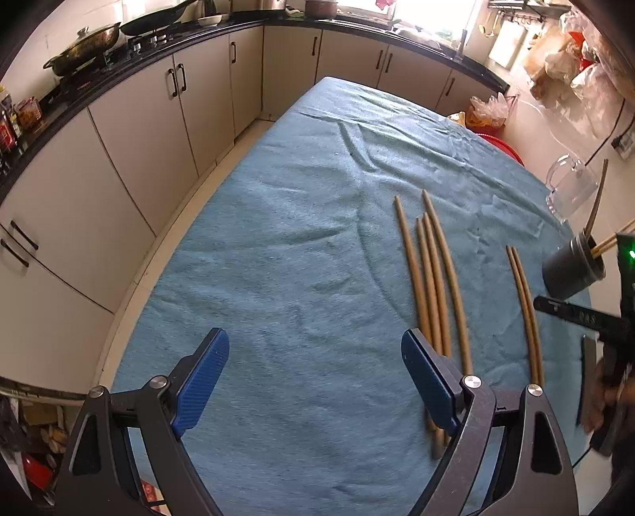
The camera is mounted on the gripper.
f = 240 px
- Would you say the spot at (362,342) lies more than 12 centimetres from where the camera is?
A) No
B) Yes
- B
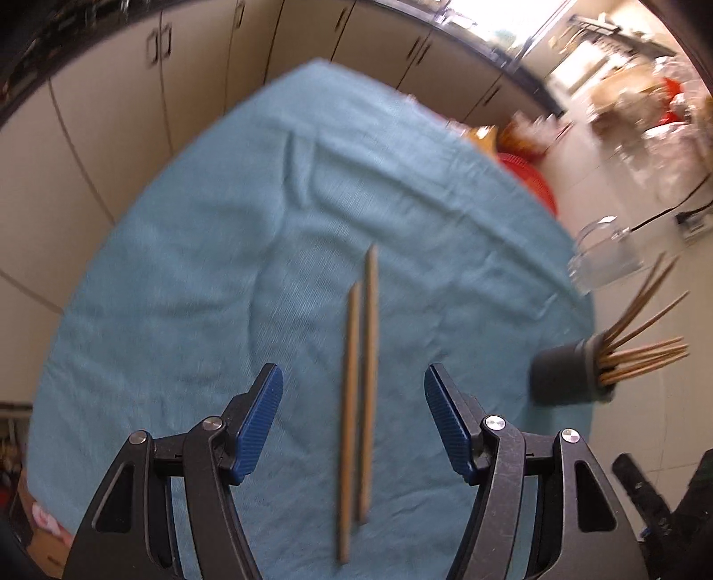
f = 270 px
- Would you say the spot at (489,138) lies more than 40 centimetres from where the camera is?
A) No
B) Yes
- B
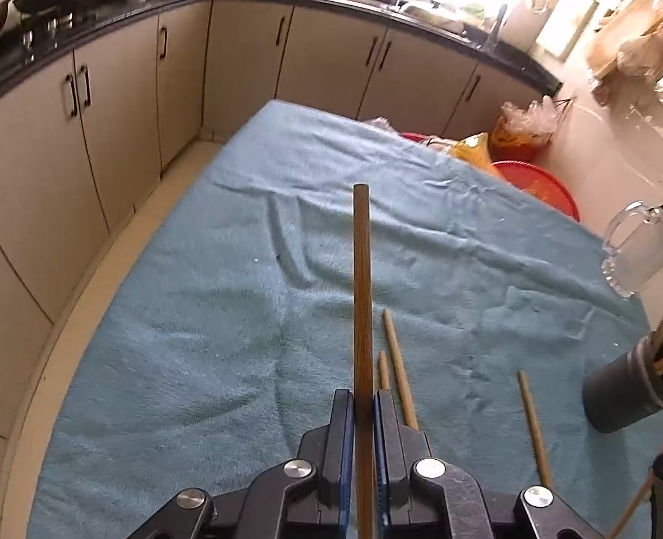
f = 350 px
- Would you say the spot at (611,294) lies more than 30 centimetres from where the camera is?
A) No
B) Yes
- B
